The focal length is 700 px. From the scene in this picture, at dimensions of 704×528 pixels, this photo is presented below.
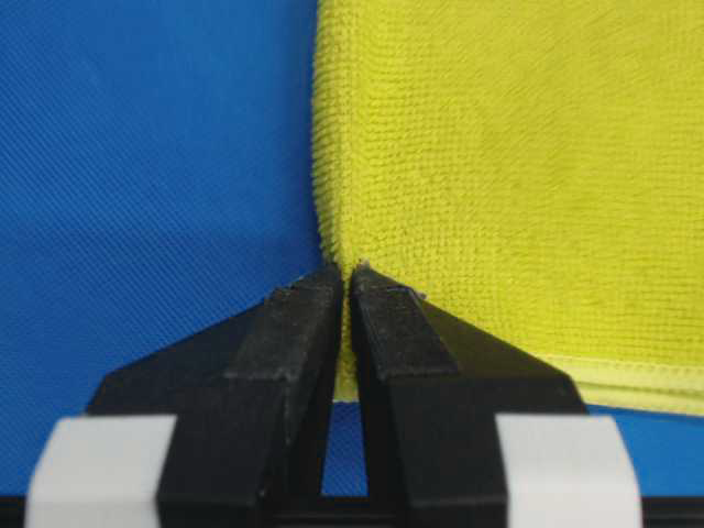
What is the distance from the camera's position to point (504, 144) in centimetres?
15.8

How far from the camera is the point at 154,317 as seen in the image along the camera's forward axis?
167 millimetres

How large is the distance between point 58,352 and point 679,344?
5.68 inches

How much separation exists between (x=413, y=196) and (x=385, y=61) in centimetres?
3.1

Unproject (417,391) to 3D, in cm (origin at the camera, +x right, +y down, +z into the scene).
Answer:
(1.0, 1.7, 8.9)

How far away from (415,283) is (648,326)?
5.4cm

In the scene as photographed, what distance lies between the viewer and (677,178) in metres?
0.16

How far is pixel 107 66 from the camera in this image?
6.59 inches

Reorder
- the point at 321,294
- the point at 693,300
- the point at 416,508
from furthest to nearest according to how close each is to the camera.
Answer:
the point at 693,300
the point at 321,294
the point at 416,508

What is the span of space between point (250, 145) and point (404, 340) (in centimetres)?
7.7

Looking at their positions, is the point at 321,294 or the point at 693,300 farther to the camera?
the point at 693,300

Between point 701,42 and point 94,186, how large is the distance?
14.6cm

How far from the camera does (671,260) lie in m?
0.16

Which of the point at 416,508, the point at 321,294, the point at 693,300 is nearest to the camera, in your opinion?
the point at 416,508

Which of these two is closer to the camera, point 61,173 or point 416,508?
point 416,508

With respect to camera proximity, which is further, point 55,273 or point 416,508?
point 55,273

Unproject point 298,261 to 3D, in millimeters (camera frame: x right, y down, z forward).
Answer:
(-10, 0, 166)

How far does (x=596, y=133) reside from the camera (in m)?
0.16

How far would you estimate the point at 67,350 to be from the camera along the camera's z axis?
0.552 ft

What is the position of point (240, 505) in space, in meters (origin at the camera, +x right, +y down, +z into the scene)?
(-0.009, 0.024, 0.067)

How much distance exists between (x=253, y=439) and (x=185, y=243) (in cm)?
10.0

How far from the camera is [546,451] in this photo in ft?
0.24

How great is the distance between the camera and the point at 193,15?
16.6 centimetres
